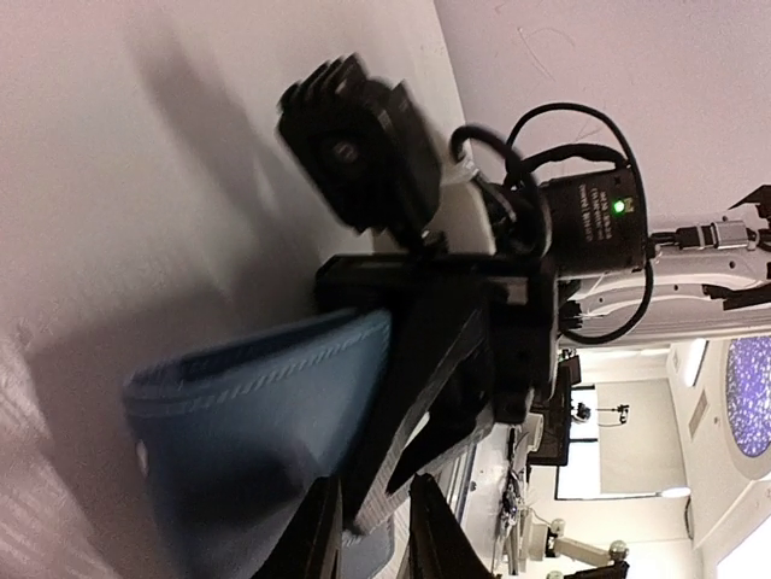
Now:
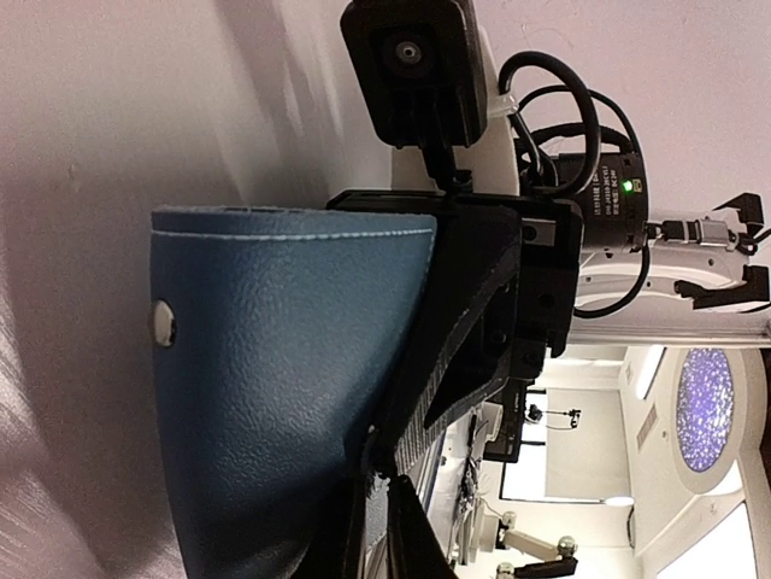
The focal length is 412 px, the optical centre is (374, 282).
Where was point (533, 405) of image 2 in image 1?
[580, 404]
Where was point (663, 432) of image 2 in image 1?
[714, 418]
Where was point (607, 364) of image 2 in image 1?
[654, 353]
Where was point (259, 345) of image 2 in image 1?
moved
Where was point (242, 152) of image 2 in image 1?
[217, 255]
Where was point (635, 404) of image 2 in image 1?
[685, 392]
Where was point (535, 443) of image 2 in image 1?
[588, 440]
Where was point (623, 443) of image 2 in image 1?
[675, 432]
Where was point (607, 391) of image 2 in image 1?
[656, 380]
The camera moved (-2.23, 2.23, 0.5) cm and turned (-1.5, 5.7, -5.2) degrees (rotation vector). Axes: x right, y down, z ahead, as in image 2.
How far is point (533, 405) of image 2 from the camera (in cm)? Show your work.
In image 1: (580, 404)
Lens distortion: too large to triangulate
Depth by eye ≈ 282.9 cm
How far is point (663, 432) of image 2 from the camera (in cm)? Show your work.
In image 1: (714, 418)
Lens distortion: too large to triangulate
Depth by eye ≈ 349.0 cm
